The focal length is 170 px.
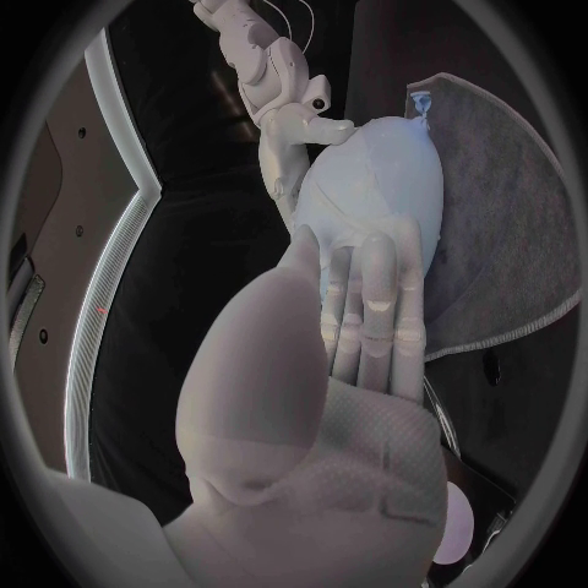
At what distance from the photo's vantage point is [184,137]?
84.1 centimetres

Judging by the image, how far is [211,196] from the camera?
1.039 metres

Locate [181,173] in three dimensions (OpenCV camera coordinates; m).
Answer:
(-0.978, -0.823, 1.077)

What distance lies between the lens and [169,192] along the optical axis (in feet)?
3.733

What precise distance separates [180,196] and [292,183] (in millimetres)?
1390

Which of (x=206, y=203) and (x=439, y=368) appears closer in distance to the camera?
(x=439, y=368)

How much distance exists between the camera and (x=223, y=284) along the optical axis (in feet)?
2.628

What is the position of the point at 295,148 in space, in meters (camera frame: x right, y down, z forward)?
(-0.002, -0.165, 0.203)

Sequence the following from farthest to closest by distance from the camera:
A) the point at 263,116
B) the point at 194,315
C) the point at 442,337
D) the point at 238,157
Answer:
the point at 238,157
the point at 194,315
the point at 263,116
the point at 442,337

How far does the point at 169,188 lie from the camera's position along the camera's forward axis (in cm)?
116.0

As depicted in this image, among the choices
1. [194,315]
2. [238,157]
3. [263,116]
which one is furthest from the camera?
[238,157]

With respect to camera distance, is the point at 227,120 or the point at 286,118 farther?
the point at 227,120

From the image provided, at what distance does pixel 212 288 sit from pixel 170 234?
585mm

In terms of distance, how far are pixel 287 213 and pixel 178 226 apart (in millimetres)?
1159

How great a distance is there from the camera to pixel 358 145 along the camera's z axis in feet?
0.373

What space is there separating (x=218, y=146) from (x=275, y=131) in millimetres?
1186

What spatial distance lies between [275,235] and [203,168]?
87.8 centimetres

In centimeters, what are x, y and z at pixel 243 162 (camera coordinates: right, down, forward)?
(-41.5, -81.4, 109.9)

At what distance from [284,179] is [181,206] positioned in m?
1.280

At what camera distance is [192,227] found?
959 mm

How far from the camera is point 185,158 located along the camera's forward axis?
0.979 metres

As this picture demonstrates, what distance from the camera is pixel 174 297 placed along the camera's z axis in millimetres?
800

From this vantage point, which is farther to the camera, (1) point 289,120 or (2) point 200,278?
(2) point 200,278
